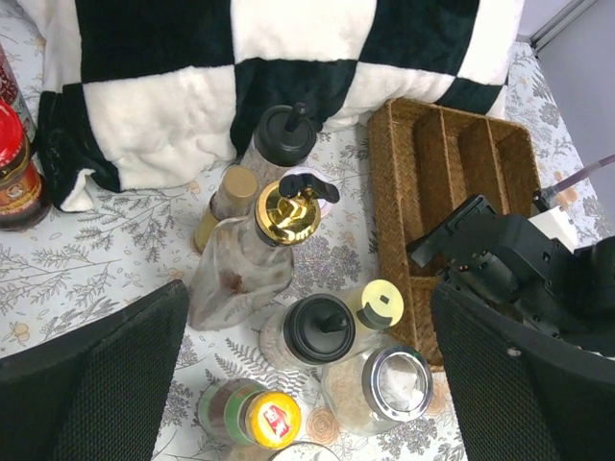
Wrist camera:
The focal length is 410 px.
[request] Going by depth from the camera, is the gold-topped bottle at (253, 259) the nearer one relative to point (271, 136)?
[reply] yes
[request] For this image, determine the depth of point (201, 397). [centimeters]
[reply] 39.9 centimetres
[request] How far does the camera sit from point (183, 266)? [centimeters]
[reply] 44.7 centimetres
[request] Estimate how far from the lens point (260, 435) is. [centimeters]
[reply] 24.1 centimetres
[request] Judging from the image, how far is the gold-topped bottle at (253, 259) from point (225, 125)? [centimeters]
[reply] 25.8 centimetres
